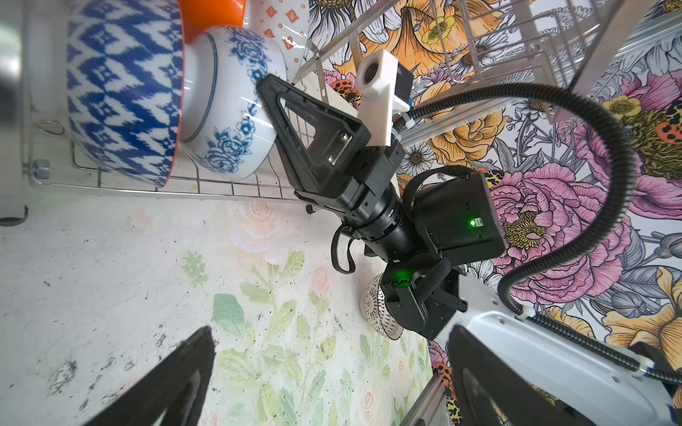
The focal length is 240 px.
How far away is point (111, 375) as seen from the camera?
18.3cm

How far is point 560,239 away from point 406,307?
2.095ft

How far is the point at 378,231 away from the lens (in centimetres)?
22.2

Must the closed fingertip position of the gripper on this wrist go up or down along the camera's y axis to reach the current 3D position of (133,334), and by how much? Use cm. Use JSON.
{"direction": "down", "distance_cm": 5.0}

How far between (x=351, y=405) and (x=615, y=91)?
893 mm

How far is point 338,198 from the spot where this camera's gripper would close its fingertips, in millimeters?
91

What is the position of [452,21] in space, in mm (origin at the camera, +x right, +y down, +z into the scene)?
(248, -355, 493)

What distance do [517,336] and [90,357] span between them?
0.36 metres

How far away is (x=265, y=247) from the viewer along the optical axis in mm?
324

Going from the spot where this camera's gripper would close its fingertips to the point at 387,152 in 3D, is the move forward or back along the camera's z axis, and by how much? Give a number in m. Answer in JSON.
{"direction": "forward", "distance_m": 0.086}

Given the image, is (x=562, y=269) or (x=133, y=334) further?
(x=562, y=269)

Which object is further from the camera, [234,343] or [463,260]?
[234,343]

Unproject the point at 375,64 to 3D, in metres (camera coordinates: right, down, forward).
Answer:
(0.038, -0.118, 0.214)

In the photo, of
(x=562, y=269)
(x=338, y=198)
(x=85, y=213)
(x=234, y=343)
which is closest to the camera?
(x=338, y=198)

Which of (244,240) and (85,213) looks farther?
(244,240)

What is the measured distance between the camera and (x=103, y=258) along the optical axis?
0.641 feet

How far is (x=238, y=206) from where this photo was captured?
0.31 m

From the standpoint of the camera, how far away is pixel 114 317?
19.2 centimetres

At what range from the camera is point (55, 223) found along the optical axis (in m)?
0.18

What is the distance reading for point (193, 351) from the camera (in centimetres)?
8.0

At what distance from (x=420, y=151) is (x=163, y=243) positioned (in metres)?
0.83

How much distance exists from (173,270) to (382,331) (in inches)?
13.09

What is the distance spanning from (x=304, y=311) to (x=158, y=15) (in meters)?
0.33

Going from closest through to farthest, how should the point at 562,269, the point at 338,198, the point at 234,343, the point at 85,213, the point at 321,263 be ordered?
the point at 338,198 < the point at 85,213 < the point at 234,343 < the point at 321,263 < the point at 562,269

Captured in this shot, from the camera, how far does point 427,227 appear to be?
0.21 meters

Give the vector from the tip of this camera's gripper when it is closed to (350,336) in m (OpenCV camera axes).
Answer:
(0.032, 0.167, 0.329)

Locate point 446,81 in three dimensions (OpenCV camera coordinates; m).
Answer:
(0.313, -0.317, 0.655)
